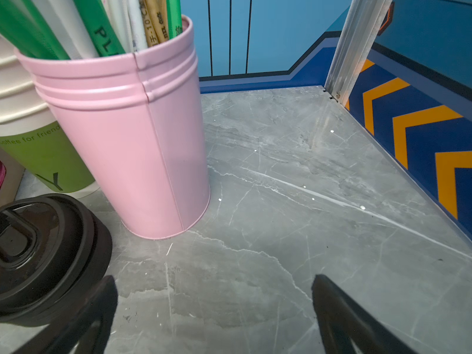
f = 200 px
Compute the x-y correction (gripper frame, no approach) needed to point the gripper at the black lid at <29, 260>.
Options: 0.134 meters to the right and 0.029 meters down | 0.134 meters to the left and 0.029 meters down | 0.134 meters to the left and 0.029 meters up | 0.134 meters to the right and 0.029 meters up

0.134 meters to the left and 0.029 meters down

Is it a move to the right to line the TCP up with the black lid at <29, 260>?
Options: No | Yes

No

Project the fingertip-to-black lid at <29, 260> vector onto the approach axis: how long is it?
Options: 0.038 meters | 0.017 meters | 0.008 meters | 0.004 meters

0.038 meters

